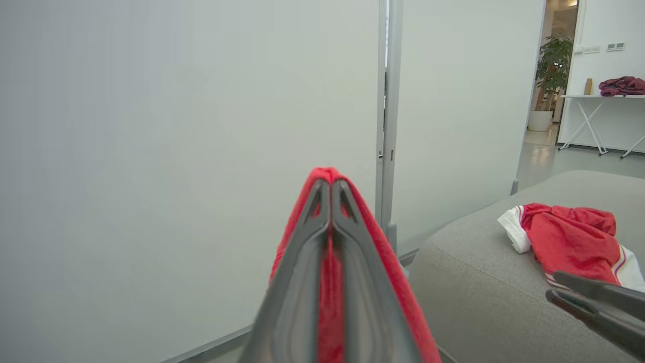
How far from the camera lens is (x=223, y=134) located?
1.705ft

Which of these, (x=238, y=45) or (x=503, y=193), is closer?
(x=238, y=45)

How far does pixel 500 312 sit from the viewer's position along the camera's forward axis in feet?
1.39

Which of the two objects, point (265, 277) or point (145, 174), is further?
point (265, 277)

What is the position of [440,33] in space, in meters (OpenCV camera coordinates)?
(0.382, -0.454, 0.784)

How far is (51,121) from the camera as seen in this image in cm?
37.0

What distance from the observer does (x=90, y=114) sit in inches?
15.56

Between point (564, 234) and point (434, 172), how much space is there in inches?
20.39

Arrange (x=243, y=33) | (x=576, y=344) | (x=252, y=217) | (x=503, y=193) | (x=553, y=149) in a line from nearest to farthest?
(x=576, y=344) → (x=243, y=33) → (x=252, y=217) → (x=503, y=193) → (x=553, y=149)

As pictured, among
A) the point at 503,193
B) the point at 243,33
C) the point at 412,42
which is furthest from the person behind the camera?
the point at 503,193

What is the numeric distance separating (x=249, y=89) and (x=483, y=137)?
100.8 cm

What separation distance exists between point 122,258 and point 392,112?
76.8 centimetres

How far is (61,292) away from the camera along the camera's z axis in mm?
427

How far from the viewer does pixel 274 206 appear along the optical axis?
62.2 centimetres

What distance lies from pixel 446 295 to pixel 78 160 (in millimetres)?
743

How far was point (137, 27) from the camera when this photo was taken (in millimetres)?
399

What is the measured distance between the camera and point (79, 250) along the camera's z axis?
0.43 meters

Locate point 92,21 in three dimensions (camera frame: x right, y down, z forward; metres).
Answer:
(-0.364, -0.240, 0.366)

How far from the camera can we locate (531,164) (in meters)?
2.81

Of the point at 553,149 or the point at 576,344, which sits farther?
the point at 553,149

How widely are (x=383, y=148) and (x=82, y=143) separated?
71.4 centimetres

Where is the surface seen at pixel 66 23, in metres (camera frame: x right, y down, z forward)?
(-0.395, -0.230, 0.349)

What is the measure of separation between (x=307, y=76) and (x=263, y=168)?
243mm
